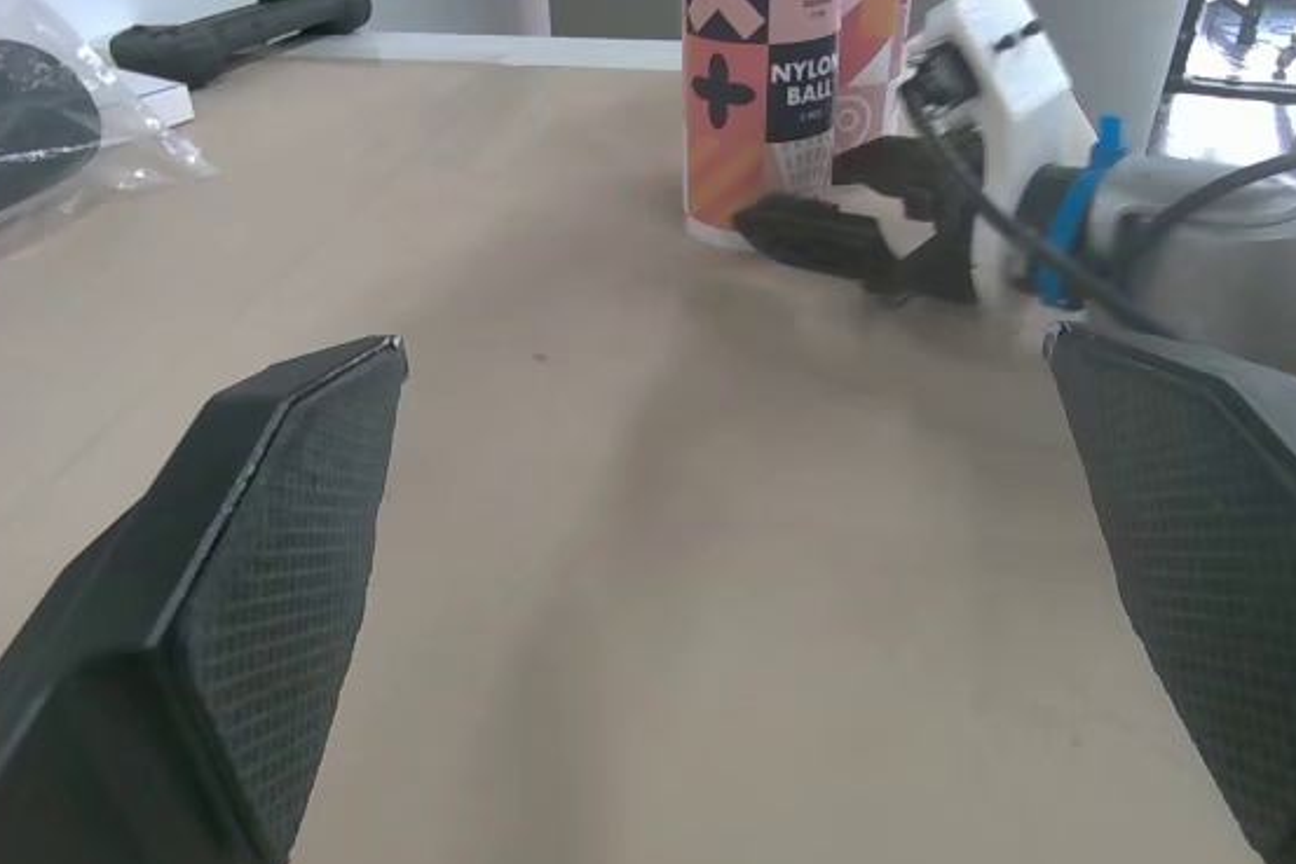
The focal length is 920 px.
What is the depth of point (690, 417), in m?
0.312
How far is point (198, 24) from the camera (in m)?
0.679
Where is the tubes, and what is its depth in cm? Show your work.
Location: (767, 31)
Edge pixels: (683, 62), (837, 62)
Apparent size = 837 - 683 = 154 px
Physical size ≈ 7.0 cm
Distance = focal length · physical size / apparent size = 920 · 7.0 / 154 = 41.8 cm
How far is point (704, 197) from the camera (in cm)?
43.4
